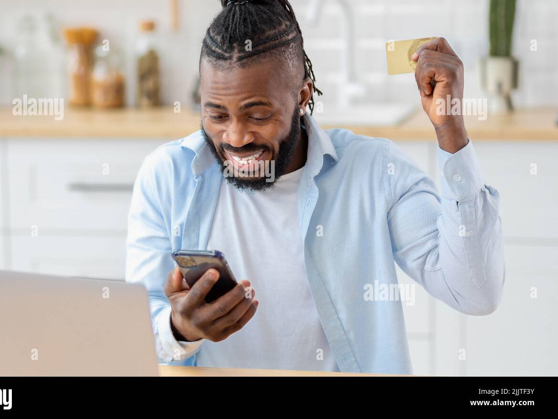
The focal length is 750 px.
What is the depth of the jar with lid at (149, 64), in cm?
276.2
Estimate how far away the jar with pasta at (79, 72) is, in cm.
277.7
